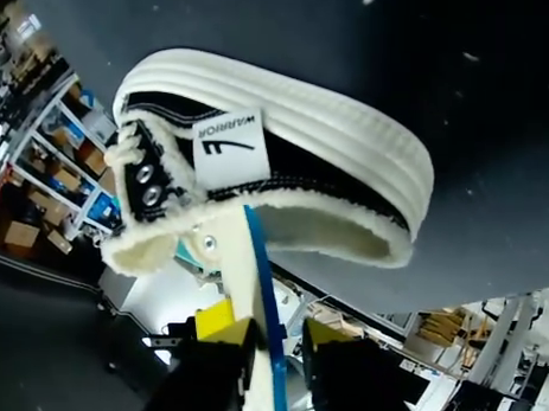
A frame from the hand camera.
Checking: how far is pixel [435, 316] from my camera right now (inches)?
80.4 in
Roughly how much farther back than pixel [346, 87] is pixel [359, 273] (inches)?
9.4 in
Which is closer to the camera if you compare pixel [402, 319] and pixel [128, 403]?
pixel [402, 319]
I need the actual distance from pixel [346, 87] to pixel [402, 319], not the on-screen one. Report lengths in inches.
57.0 in
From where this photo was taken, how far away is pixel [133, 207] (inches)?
4.3 in
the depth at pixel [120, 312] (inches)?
142.4 in
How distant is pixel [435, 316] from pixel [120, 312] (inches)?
192.6 in
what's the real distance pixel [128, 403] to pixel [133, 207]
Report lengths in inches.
162.6 in
